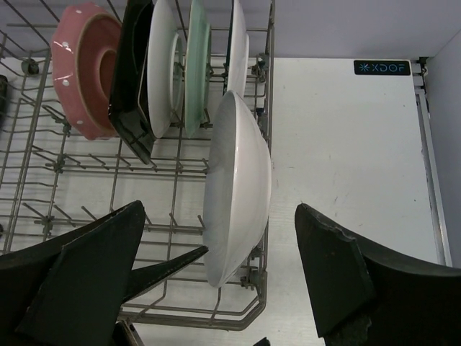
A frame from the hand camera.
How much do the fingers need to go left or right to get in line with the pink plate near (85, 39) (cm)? Left: 18.2 cm
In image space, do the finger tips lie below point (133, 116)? Yes
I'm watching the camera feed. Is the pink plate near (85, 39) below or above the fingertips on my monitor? Above
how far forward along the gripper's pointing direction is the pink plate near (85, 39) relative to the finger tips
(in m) 0.280 m
